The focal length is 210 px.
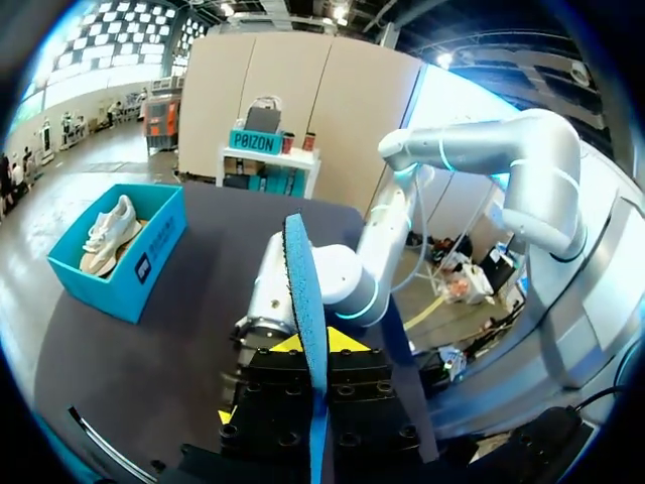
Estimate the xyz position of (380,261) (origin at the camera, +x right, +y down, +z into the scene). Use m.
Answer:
(0.112, 0.028, 0.392)

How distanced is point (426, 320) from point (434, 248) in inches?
46.51

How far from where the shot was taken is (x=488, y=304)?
1.901m

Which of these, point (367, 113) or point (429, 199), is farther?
point (429, 199)

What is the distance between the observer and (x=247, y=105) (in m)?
1.700

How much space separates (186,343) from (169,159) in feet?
12.381

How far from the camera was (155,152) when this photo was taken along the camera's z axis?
9.554 feet

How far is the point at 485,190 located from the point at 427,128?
2.313 metres

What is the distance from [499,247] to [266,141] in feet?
8.367

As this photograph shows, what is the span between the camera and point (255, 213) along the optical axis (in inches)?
28.97

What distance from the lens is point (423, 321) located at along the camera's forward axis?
1532 mm

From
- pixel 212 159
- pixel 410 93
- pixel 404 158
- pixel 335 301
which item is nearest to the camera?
pixel 335 301

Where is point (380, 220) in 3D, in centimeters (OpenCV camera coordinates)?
(12.4, -5.5, 42.9)

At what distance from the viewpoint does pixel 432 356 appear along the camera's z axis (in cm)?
90.1

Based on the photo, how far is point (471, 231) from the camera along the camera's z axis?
2.321m

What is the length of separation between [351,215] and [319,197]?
135.7cm

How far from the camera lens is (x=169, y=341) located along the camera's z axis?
12.60 inches

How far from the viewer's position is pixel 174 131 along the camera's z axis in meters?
2.823

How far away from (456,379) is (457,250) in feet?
6.345

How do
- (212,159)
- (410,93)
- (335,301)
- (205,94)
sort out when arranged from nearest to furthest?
(335,301) < (410,93) < (205,94) < (212,159)

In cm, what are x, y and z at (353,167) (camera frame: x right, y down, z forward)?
(31.3, -76.8, 195.7)

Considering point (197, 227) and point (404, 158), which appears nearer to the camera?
point (404, 158)
